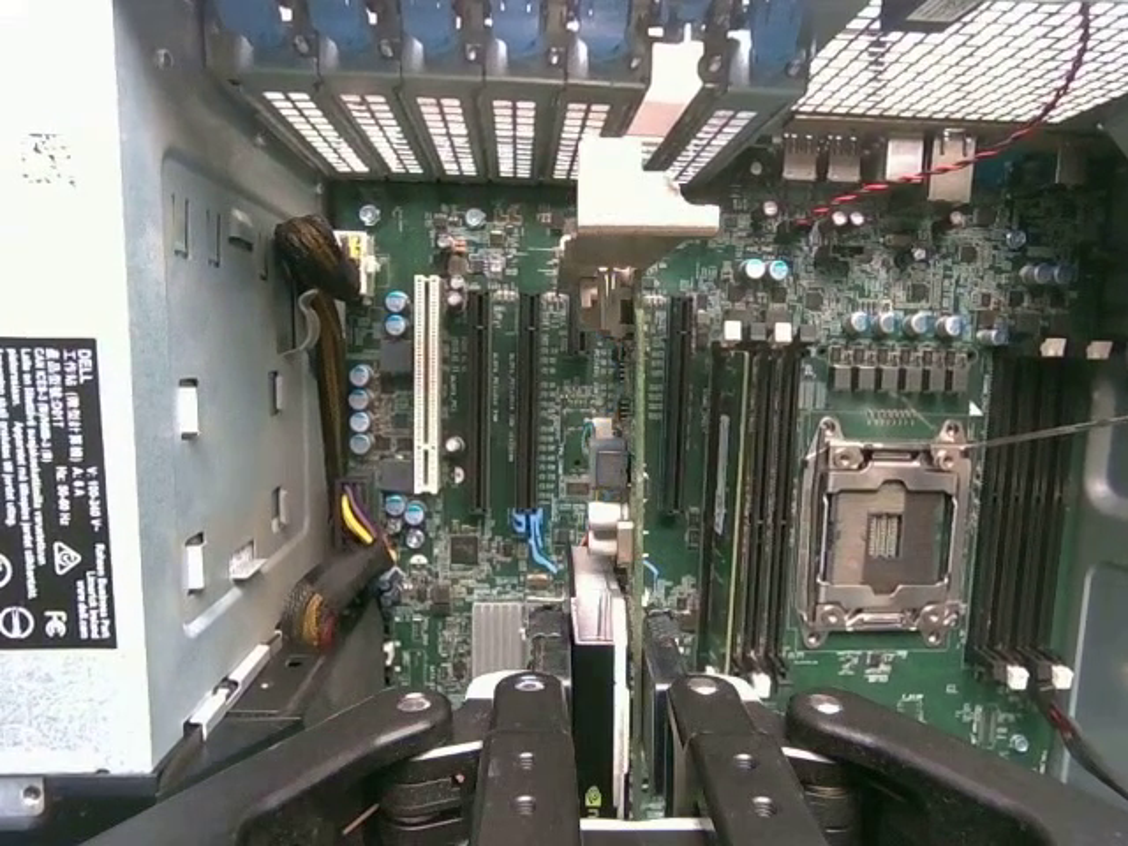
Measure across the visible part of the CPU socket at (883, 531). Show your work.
Actual size ≈ 8.3 cm
Opposite edges: (879, 629), (887, 442)
Size in the image = √((887 − 879)² + (629 − 442)²) = 187 px
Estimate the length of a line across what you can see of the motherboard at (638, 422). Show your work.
Actual size ≈ 30.9 cm
Opposite edges: (349, 394), (1067, 466)
Size in the image = √((1067 − 349)² + (466 − 394)²) = 722 px
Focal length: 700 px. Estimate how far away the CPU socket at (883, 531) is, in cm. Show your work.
Distance from the camera = focal length × actual size ÷ size in the image = 700 × 8.3 ÷ 187 = 31.1 cm
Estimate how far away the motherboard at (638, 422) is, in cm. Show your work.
Distance from the camera = focal length × actual size ÷ size in the image = 700 × 30.9 ÷ 722 = 30.0 cm
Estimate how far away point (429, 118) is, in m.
0.20
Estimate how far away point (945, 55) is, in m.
0.20
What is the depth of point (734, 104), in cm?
18.4
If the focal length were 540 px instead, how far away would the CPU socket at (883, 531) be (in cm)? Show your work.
Distance from the camera = focal length × actual size ÷ size in the image = 540 × 8.3 ÷ 187 = 24.0 cm
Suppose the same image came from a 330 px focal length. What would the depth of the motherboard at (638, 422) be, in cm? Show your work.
Distance from the camera = focal length × actual size ÷ size in the image = 330 × 30.9 ÷ 722 = 14.1 cm
